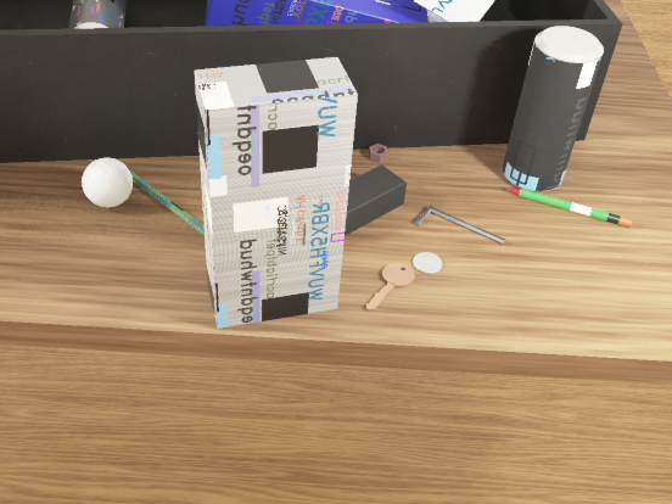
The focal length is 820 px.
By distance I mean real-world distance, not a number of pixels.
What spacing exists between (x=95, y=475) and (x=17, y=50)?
960 millimetres

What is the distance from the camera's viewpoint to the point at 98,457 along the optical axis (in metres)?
1.429

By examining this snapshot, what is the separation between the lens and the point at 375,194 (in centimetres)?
65.7

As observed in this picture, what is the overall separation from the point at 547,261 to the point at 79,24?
0.482 meters

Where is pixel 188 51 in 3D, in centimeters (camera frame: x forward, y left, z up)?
(65.1, 11.8, 16.0)

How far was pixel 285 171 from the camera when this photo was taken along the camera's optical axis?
49.5 cm

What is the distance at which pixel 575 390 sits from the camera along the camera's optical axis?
1608 mm

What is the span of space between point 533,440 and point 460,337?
1014 mm

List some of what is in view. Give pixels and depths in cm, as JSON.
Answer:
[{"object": "ball", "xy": [107, 182], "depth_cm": 63.5}, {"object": "can", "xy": [552, 107], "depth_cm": 65.0}, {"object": "hex key", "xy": [459, 223], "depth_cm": 67.1}]

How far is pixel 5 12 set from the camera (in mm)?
882

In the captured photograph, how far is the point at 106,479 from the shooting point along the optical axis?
1.399m

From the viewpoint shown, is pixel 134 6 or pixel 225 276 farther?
pixel 134 6

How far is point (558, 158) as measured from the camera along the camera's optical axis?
68.5 centimetres

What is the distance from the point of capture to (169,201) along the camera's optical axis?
66.3cm

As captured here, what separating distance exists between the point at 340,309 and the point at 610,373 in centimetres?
20.0

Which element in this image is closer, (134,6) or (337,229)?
(337,229)

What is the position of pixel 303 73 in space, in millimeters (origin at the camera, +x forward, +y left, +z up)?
(483, 19, 106)

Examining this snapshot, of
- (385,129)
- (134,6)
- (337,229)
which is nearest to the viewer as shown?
(337,229)
